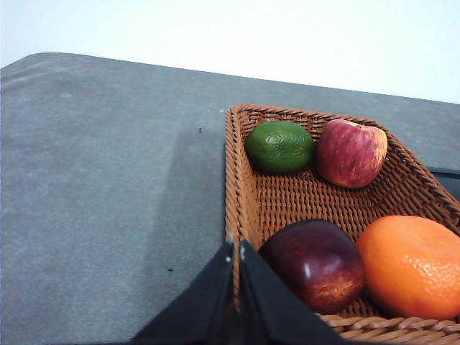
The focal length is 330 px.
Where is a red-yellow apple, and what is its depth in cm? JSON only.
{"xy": [352, 149], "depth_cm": 33.1}
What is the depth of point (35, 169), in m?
0.34
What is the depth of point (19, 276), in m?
0.23
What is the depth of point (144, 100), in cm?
53.3
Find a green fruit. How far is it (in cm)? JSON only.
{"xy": [278, 146], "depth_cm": 34.3}
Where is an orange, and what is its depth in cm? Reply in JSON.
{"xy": [410, 253], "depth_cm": 21.1}
